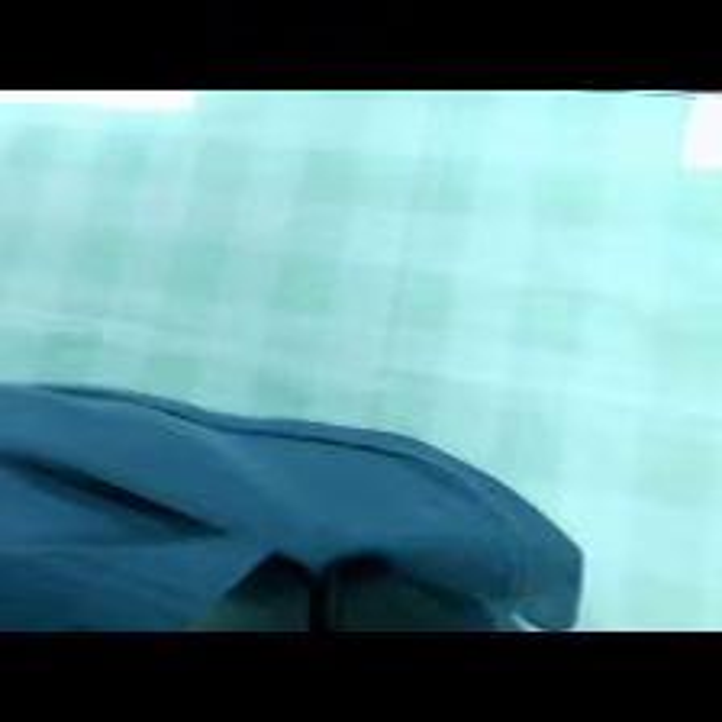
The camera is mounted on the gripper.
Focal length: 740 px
What's the range from the camera to pixel <333, 140>?
50.6 cm.
Can you tell how far pixel <214, 391> is from the camera?
48.9 cm.
Pixel <630, 314> is how far from the camera?
43.7 cm.
If you stretched a string from pixel <607, 388> straight to pixel <304, 204>, how long would it be?
22.8 cm.
